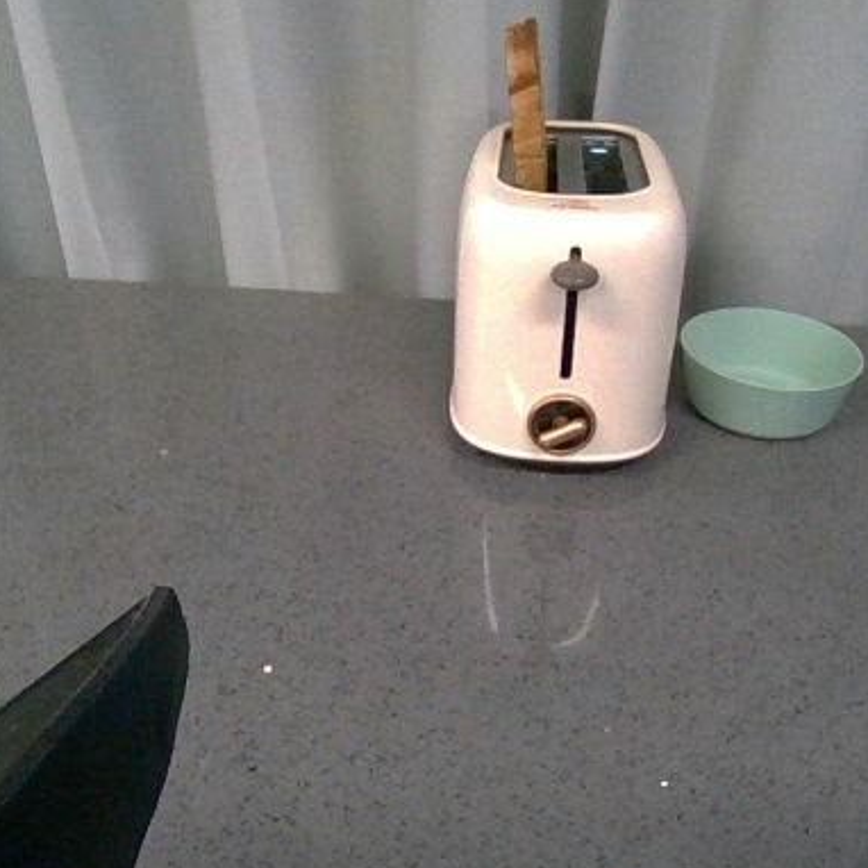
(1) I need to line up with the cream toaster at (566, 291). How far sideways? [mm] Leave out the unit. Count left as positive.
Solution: -49
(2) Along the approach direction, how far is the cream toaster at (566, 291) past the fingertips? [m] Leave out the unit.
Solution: 0.373
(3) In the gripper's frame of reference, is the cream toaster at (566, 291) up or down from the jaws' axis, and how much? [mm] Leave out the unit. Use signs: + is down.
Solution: 104
